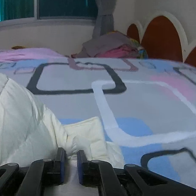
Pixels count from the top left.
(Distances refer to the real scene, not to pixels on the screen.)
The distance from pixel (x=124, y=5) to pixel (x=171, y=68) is 1566 mm.
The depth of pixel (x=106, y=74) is 494 mm.
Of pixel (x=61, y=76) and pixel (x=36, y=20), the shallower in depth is pixel (x=61, y=76).
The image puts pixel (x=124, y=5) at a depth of 1828 mm.
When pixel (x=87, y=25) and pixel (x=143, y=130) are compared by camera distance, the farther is pixel (x=87, y=25).
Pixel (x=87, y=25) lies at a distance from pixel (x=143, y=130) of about 1878 mm.
